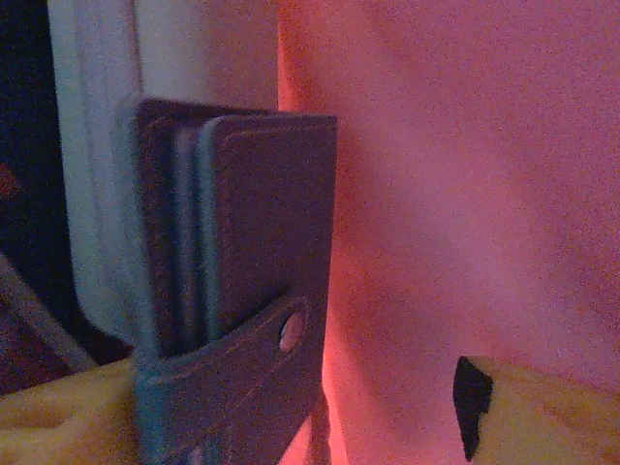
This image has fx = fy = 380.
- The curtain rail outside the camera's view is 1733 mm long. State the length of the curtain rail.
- The curtain rail is 1733 mm long.
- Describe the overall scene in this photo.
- A dark, wallet-like item with a snap strap stands upright near the gripper's tan fingers. Behind it are a pale, rounded-edged object on the left and a broad pink surface with a bright red glow on the right. The picture is grainy and dimly lit.
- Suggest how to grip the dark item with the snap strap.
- Pinch it gently across its thickness, keeping the strap closed
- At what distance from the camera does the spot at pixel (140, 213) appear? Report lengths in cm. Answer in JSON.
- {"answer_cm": 6.4}
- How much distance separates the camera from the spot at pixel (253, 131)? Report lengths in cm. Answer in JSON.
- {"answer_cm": 7.5}
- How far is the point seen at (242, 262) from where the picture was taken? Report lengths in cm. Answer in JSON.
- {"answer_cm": 7.8}
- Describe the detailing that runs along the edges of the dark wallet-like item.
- A line of stitching
